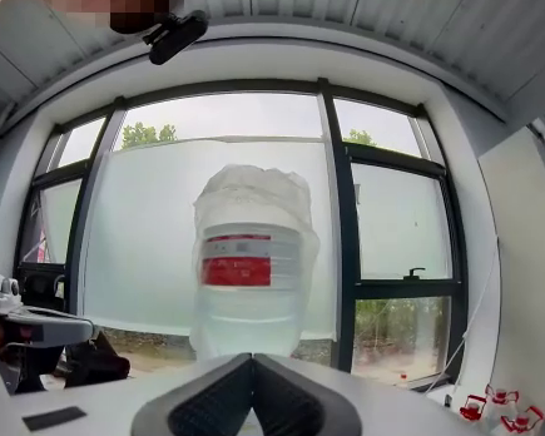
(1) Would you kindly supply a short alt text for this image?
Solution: A robotic gripper faces a large, plastic-covered water container in front of a window.
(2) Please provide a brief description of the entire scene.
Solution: A large, clear water container with a red and white label stands before a dark-framed window, with a plastic covering over its upper part. The dark jaws of a gripper are visible at the bottom, and several containers with red handles are at the lower right. Much of the window is covered by a pale, translucent material, although some greenery is visible outside.
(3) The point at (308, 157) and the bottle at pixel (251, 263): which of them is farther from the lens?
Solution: the point at (308, 157)
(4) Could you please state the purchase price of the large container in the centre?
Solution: The photo cannot show its price.
